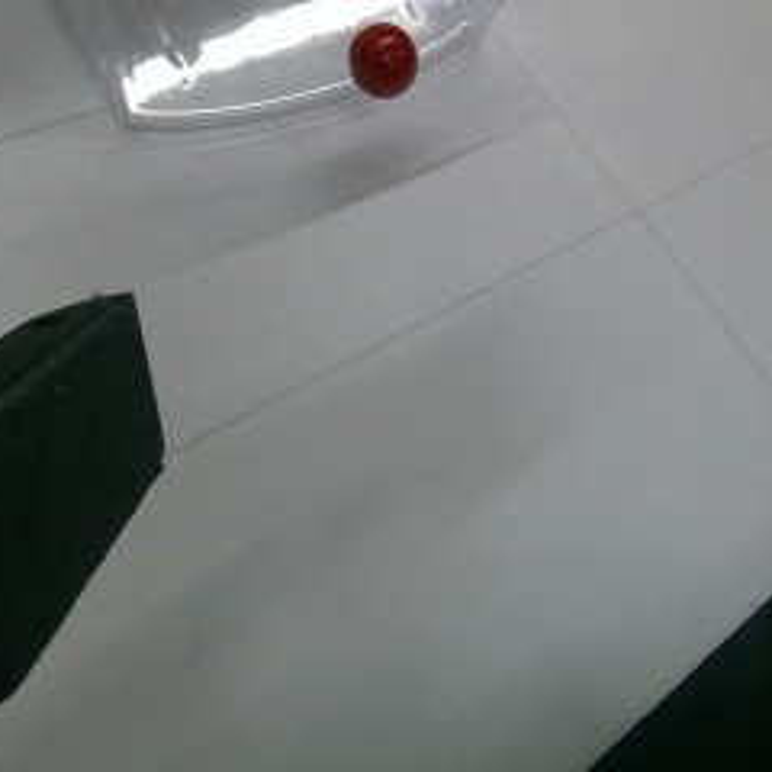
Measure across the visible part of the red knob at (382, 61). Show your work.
Physical size ≈ 1.6 cm
Opposite edges: (352, 61), (416, 61)
Apparent size = 416 - 352 = 64 px
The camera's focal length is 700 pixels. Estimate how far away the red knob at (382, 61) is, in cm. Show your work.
Depth = focal length * physical size / apparent size = 700 * 1.6 / 64 = 17.5 cm
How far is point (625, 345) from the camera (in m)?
0.20
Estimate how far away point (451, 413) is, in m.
0.17
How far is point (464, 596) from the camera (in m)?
0.16
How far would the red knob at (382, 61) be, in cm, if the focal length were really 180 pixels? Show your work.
Depth = focal length * physical size / apparent size = 180 * 1.6 / 64 = 4.5 cm
